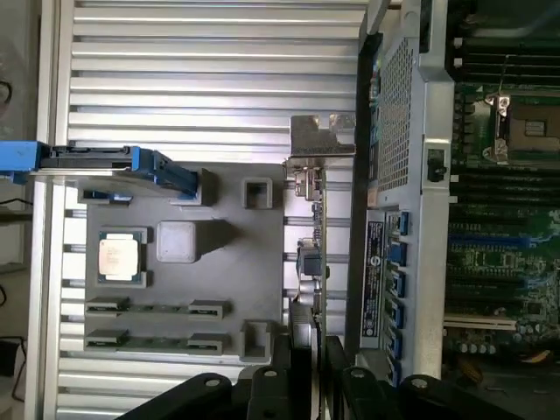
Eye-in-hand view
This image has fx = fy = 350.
### What distance is there between the spot at column 276, row 287 and the spot at column 171, row 291 (cm)?
11.4

### How far from the camera would you say the spot at column 357, row 134 is (cm)?
35.8

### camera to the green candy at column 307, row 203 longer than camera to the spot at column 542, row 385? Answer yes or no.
No green candy visible.

### Point to the case wall.
column 385, row 219

